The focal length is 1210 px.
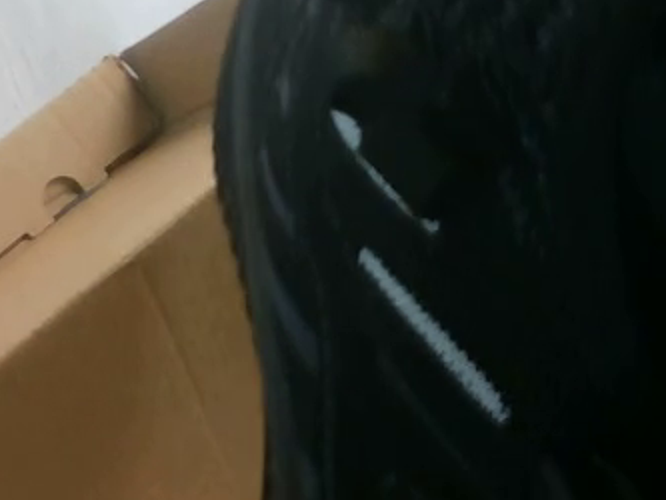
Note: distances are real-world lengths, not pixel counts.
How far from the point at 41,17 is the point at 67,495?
256 millimetres

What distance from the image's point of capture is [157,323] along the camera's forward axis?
337mm

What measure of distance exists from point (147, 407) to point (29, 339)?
0.165ft

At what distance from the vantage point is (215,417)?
367 millimetres

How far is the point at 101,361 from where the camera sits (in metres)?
0.32

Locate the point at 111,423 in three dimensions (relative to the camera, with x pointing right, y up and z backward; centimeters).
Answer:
(-6.2, -4.8, -33.3)

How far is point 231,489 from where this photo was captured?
0.38 m

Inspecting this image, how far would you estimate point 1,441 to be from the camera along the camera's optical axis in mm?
305

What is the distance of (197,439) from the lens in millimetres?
363

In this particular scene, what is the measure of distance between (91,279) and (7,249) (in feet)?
0.59

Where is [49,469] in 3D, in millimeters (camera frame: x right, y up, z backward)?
(-76, -59, -320)

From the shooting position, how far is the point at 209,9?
1.591 ft

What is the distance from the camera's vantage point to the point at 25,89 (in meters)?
0.52

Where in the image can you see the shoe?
(463, 297)
